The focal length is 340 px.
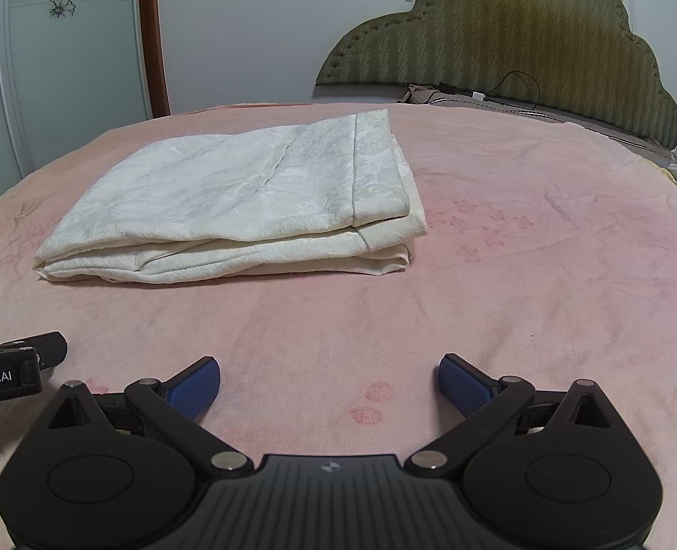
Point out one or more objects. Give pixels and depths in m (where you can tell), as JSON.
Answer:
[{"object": "dark cable", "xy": [516, 89]}, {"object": "green padded headboard", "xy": [516, 44], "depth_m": 1.058}]

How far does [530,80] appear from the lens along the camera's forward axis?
114.5 centimetres

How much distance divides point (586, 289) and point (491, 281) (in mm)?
73

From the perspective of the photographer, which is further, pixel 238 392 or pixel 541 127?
pixel 541 127

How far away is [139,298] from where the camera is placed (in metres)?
0.180

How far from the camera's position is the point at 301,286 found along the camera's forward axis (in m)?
0.191

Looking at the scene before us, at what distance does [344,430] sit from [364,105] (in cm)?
65.3

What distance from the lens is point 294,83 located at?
52.16 inches

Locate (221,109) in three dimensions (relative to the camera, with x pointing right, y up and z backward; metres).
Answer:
(-0.251, 0.360, -0.646)

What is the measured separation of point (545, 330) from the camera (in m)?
0.159

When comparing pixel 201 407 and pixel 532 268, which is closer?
pixel 201 407

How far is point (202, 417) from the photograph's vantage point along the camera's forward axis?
125mm

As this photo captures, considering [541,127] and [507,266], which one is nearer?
[507,266]

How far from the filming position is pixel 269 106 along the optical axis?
64.0cm

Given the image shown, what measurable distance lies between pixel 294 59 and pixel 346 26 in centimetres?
27.1

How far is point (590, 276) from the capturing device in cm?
19.3

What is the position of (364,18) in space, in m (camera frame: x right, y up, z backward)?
(0.113, 1.074, -1.128)

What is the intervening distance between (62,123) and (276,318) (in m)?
1.243
